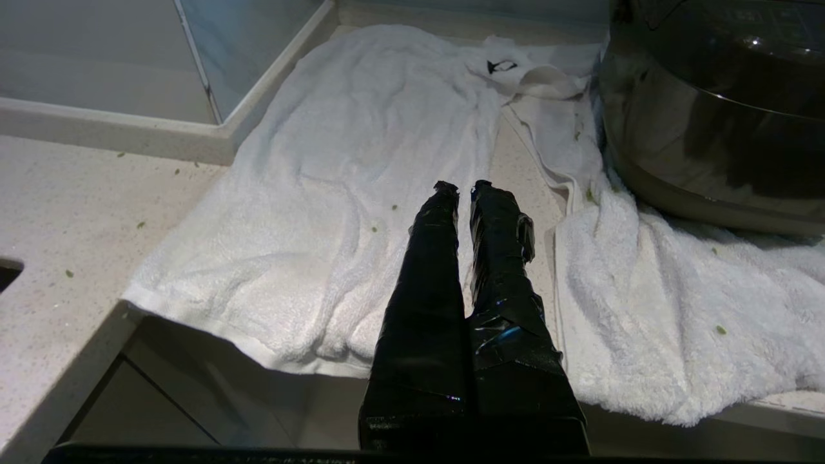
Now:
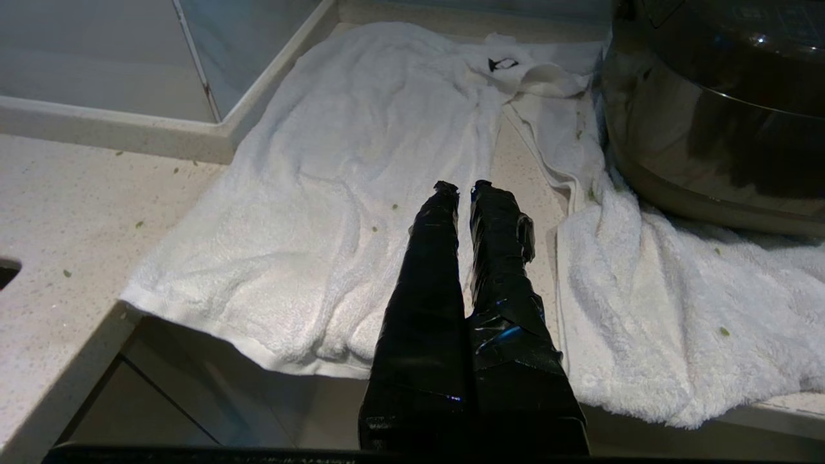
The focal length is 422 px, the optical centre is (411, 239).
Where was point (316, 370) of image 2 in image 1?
[316, 369]
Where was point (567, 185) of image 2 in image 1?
[565, 186]
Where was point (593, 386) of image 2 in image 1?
[591, 384]
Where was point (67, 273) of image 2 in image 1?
[69, 273]
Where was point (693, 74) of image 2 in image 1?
[689, 76]
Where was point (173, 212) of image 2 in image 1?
[174, 212]
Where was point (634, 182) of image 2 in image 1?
[631, 182]
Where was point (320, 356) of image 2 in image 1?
[320, 355]
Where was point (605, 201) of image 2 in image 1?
[603, 201]
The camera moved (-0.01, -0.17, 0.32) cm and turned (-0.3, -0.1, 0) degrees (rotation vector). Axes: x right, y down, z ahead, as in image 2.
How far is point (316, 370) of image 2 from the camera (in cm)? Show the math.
In image 1: (316, 369)
Lens distortion: small
With the camera's turn undone = (316, 369) rotated by (0.3, 0.1, 0) degrees = (317, 367)
Shift in y = 367 − 370 = -3 px, too small to triangulate
Depth ≈ 35.2 cm
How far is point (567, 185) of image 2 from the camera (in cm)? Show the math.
In image 1: (565, 186)
Lens distortion: small
With the camera's turn undone = (565, 186) rotated by (0.3, 0.1, 0) degrees = (566, 184)
Shift in x = 566 − 567 = -1 px, too small to triangulate
Depth ≈ 45.5 cm
